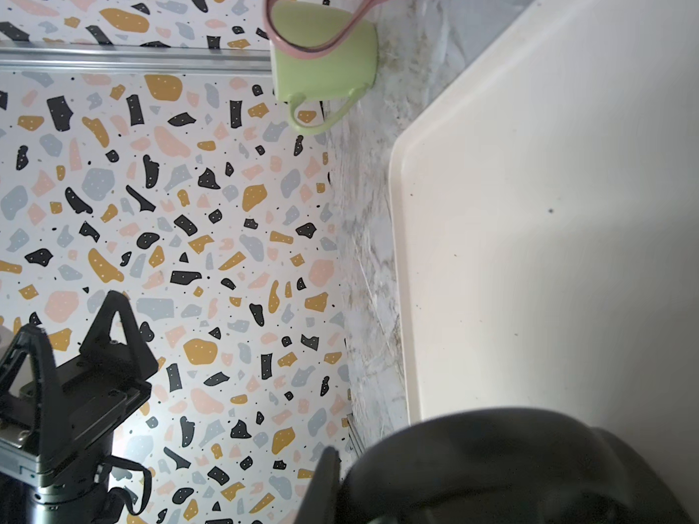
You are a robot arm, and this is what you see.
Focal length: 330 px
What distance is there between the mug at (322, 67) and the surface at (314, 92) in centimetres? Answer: approximately 2.4 centimeters
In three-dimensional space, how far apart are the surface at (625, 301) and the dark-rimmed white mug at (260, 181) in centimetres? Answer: dark-rimmed white mug not found
